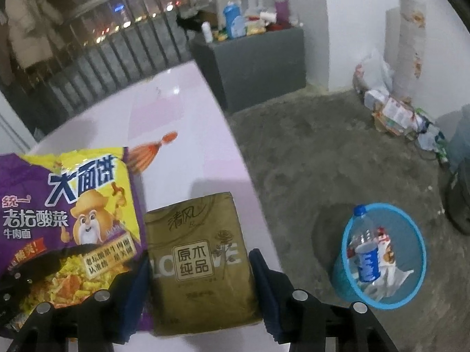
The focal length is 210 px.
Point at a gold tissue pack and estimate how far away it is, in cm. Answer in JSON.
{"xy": [201, 262], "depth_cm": 10.1}
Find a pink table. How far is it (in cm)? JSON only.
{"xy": [184, 121], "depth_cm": 27.1}
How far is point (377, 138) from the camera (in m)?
0.732
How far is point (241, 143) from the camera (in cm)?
92.1
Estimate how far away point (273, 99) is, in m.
1.072
